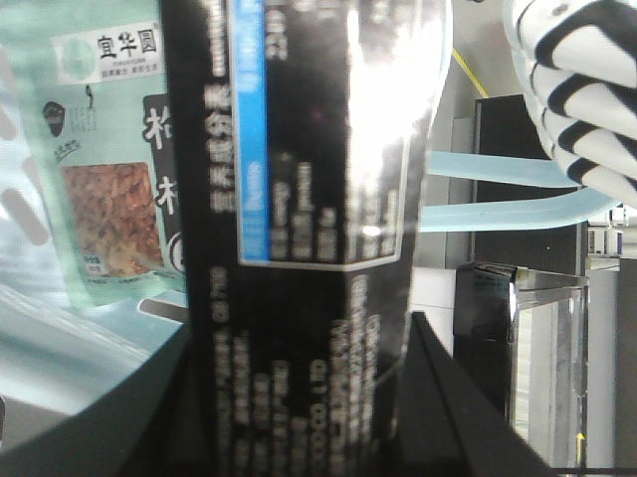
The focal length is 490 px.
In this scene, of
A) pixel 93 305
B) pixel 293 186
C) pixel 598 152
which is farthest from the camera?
pixel 93 305

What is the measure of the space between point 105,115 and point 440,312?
608 millimetres

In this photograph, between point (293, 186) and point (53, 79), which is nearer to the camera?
point (293, 186)

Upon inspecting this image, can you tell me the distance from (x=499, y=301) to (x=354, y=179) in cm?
72.2

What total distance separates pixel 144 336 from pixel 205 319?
0.270 metres

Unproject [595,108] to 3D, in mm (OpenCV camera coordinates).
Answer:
(91, -35, 158)

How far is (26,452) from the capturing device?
60 millimetres

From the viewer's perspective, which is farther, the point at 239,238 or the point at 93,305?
the point at 93,305

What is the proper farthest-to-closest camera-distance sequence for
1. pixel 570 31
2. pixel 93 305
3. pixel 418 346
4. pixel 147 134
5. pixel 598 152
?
pixel 93 305, pixel 147 134, pixel 598 152, pixel 570 31, pixel 418 346

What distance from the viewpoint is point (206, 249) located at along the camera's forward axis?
0.066 metres

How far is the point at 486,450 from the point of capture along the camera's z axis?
0.067 meters

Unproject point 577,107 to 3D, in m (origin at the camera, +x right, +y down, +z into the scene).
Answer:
(0.089, -0.037, 0.163)

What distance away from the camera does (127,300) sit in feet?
1.032

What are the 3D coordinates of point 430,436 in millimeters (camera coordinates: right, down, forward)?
(18, 32, 73)

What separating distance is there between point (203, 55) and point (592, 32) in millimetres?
134

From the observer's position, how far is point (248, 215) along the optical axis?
0.213 feet

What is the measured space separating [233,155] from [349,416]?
0.123 feet

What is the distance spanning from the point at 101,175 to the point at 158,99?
5.6 centimetres

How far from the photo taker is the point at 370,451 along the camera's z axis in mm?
68

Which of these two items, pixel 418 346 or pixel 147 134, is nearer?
pixel 418 346

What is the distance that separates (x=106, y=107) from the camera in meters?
0.275

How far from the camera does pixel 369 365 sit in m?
0.066

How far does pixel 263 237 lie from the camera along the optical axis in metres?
0.066
